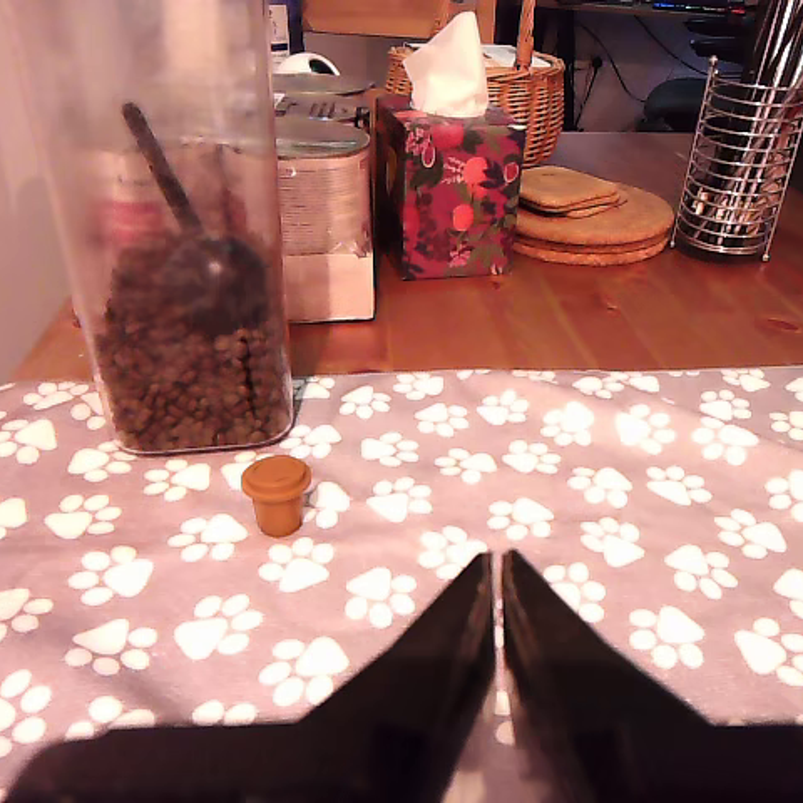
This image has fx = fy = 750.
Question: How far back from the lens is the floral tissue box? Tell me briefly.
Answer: The floral tissue box sits about 22.7 in away.

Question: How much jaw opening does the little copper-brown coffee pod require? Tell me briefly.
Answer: Probably around 1.0 in.

